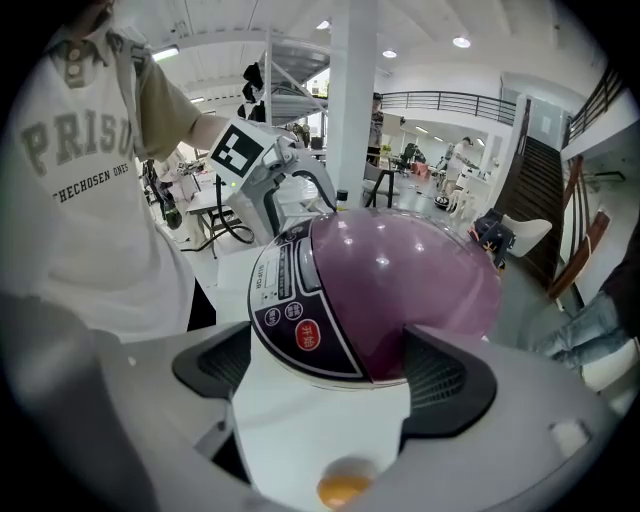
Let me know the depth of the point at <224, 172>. About 16.3 cm
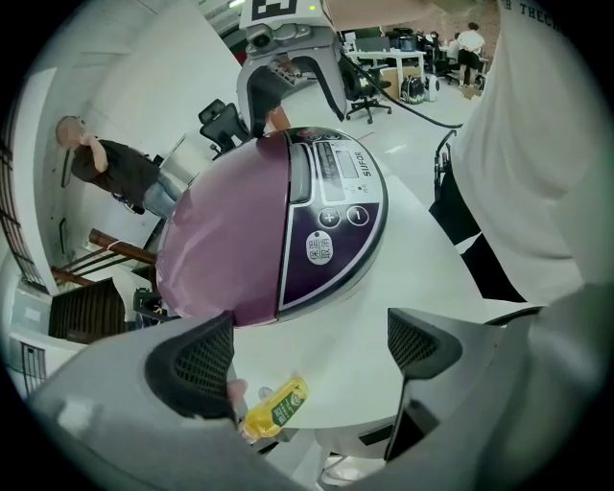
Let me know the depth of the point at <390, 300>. About 23.6 cm
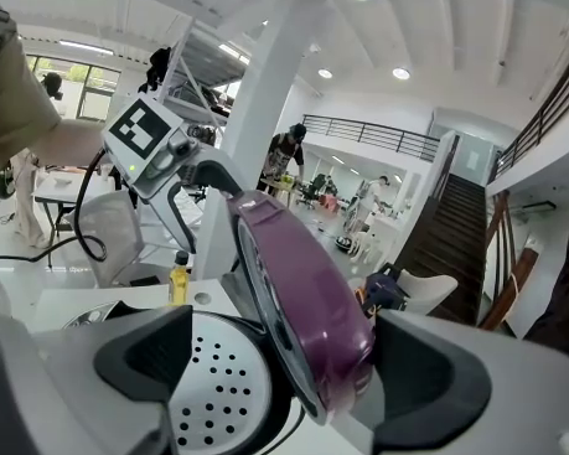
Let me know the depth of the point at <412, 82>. About 405.6 cm
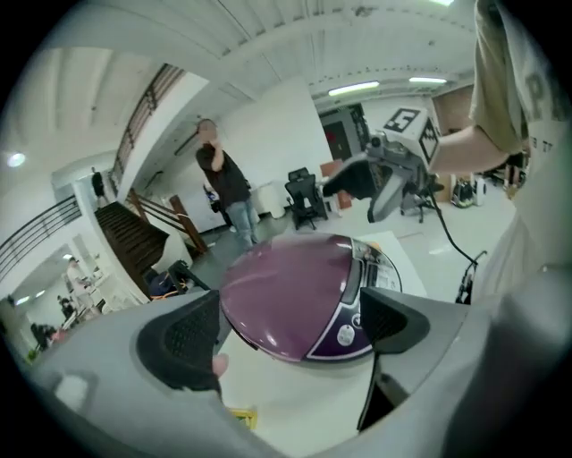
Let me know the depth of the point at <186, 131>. About 216.5 cm
